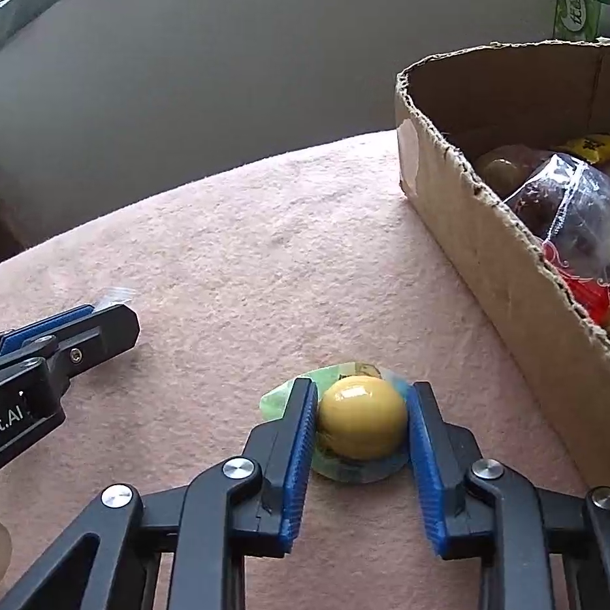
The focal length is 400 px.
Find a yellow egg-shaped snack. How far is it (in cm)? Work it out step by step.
Position in the image: (363, 418)
Edges: (362, 375), (362, 460)
Size in pixels = 460 - 375 = 85 px
Real size ≈ 2.5 cm
Distance = focal length × real size / size in pixels = 400 × 2.5 / 85 = 11.8 cm
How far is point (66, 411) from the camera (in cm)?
13.9
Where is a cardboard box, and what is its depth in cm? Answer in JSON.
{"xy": [469, 103], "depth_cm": 16.1}
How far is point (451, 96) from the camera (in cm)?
15.5
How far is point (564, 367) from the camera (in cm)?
8.9
